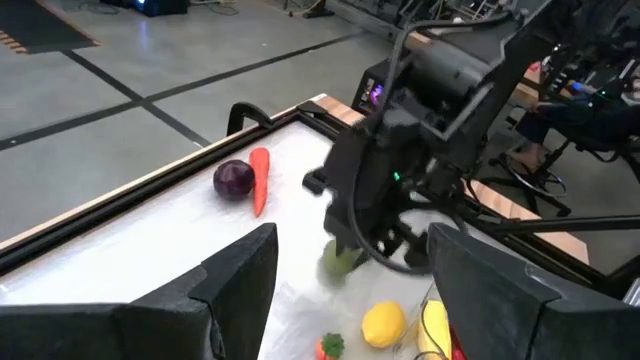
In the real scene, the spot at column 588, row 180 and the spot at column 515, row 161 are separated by 1.03 meters, point to point.
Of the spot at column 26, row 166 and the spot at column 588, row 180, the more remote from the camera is the spot at column 588, row 180.
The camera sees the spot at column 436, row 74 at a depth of 0.28 meters.
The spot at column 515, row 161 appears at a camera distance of 2.67 meters.
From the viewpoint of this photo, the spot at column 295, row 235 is 0.53 meters away.
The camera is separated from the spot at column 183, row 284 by 0.07 meters.
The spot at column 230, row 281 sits 0.07 meters from the camera.
